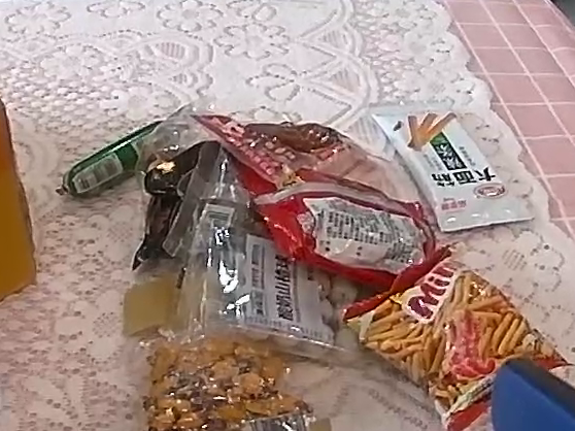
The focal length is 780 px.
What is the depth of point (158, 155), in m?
0.433
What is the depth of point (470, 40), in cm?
64.5
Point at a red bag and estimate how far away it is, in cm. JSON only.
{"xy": [342, 206], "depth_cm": 38.7}
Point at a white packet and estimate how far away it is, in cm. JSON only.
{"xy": [455, 165], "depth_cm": 47.9}
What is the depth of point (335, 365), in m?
0.369
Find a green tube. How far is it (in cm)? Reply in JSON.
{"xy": [110, 160], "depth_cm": 46.5}
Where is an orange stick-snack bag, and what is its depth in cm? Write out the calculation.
Location: (455, 321)
Edge pixels: (410, 378), (504, 294)
Apparent size = sqrt((504 - 410)**2 + (378 - 294)**2) = 126 px
True size ~ 5.9 cm
Depth = focal length * true size / apparent size = 780 * 5.9 / 126 = 36.5 cm
